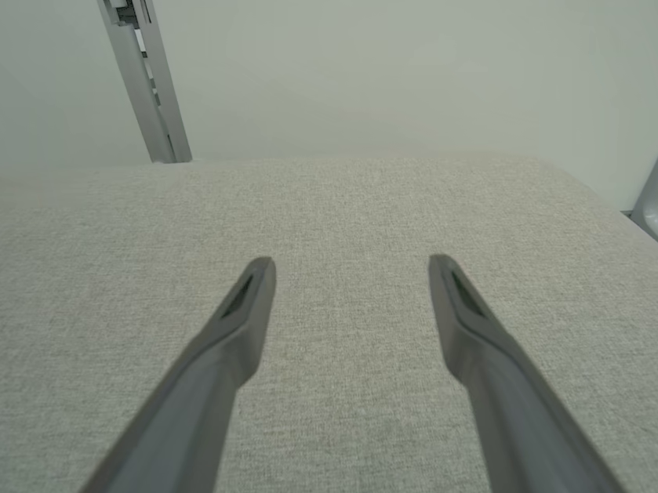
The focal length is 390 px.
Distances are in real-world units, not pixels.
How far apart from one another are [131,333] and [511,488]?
211 mm

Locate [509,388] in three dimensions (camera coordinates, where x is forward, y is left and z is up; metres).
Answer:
(0.069, -0.033, -0.026)

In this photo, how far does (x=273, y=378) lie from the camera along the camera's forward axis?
0.648 ft

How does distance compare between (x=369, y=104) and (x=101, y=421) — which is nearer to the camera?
(x=101, y=421)

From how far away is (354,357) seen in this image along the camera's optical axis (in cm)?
20.7

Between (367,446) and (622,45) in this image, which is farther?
(622,45)

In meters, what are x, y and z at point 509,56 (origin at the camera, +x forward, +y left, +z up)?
(0.631, -0.305, 0.320)

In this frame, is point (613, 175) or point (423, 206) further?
point (613, 175)

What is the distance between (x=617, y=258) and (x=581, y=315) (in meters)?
0.085

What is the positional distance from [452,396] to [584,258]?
16.5 cm

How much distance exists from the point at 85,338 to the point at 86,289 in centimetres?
4.1

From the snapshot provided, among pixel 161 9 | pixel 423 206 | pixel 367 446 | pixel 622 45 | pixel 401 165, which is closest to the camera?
pixel 367 446

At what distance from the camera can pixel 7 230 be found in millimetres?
304

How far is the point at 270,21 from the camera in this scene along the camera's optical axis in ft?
1.909

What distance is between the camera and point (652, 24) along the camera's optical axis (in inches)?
23.84

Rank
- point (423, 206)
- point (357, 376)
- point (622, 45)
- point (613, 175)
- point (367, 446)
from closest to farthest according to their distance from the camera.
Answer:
point (367, 446) < point (357, 376) < point (423, 206) < point (622, 45) < point (613, 175)

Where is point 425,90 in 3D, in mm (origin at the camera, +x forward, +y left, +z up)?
(658, -168, 270)

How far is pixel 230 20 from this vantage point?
1.898ft

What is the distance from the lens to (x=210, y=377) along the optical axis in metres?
0.073

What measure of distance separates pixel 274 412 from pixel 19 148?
2.529ft

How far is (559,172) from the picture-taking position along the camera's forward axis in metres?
0.404

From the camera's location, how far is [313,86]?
2.116 feet

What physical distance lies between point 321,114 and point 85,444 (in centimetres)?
60.2
